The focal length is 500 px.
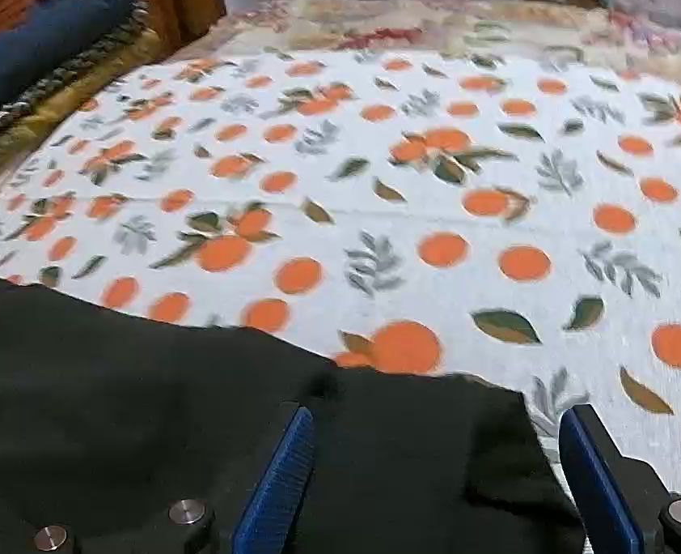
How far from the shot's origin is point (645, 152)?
260 millimetres

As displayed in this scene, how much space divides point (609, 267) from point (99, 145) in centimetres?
36.1

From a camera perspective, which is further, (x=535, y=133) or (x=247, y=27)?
(x=247, y=27)

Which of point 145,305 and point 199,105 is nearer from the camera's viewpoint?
point 145,305

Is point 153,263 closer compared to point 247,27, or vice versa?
point 153,263

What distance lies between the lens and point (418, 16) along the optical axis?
1.289 metres

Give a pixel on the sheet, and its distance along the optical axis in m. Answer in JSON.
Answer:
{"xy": [441, 189], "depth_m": 0.259}

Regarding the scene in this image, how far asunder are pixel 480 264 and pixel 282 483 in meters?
0.148

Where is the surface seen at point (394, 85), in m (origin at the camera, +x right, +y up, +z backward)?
(0.034, 0.135, -0.344)

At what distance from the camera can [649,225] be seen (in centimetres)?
21.9

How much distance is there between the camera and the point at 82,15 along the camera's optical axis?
1.309 ft

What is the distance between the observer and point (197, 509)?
0.259 ft

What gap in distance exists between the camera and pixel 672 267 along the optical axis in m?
0.199

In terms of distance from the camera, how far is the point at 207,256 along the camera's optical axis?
252mm

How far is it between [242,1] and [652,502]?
2664mm

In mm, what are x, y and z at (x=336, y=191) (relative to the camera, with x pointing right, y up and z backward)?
(-3, 45, -272)

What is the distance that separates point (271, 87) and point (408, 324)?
0.249 m

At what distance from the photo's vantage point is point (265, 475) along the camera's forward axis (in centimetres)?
9.4
